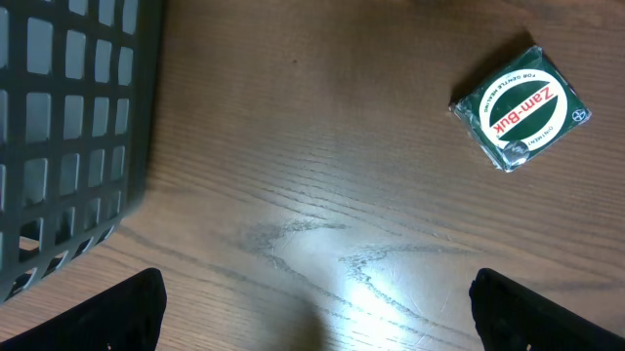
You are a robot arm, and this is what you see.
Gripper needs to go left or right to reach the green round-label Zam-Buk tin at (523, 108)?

right

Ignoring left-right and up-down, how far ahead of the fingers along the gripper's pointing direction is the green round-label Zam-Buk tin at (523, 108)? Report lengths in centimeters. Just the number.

14.3

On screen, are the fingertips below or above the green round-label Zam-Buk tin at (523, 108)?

below

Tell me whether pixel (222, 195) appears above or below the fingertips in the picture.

above

